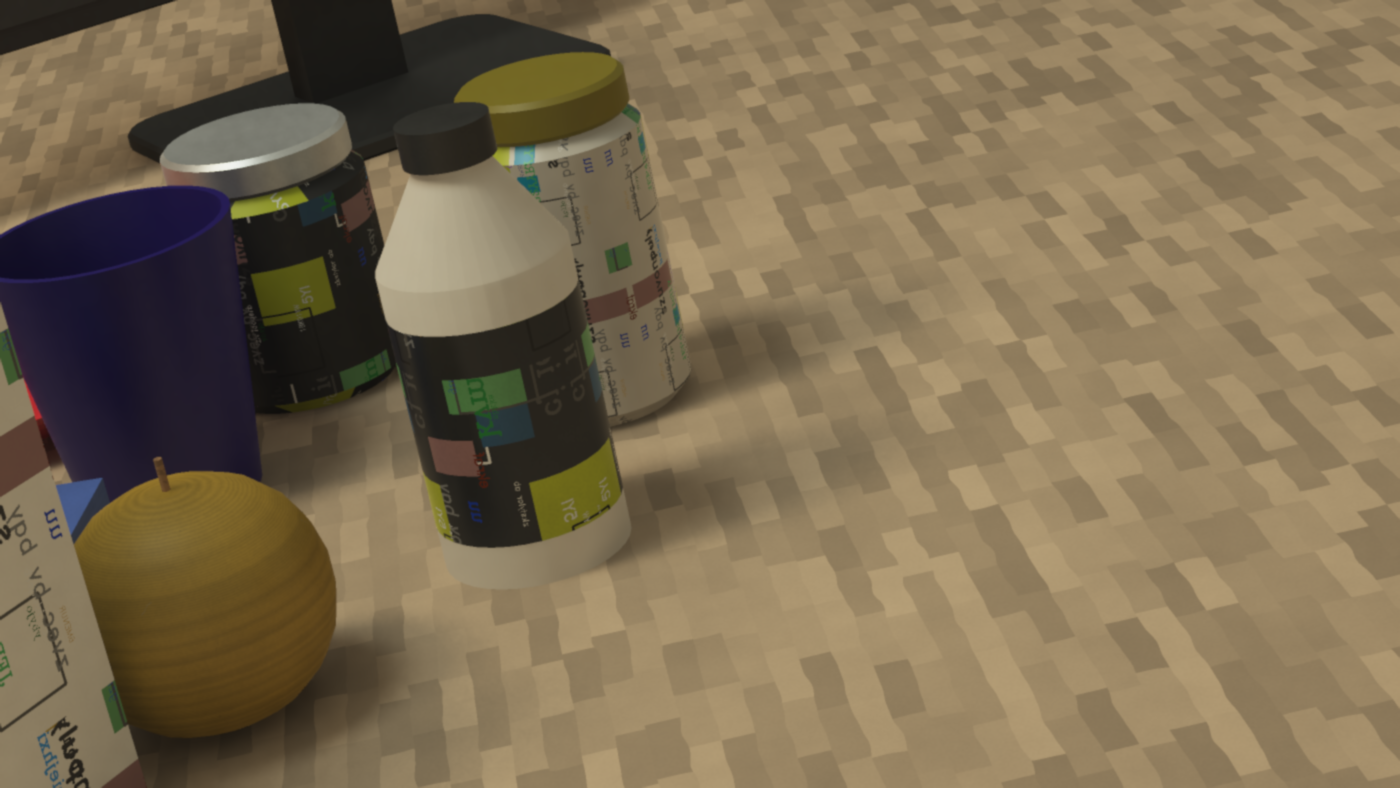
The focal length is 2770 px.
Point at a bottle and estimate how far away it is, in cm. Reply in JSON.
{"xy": [496, 363], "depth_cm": 84.9}
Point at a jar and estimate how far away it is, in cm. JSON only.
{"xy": [297, 249], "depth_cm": 102.6}
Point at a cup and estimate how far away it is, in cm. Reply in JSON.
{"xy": [134, 334], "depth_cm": 93.5}
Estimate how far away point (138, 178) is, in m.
1.392
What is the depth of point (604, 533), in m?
0.884
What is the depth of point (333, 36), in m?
1.419
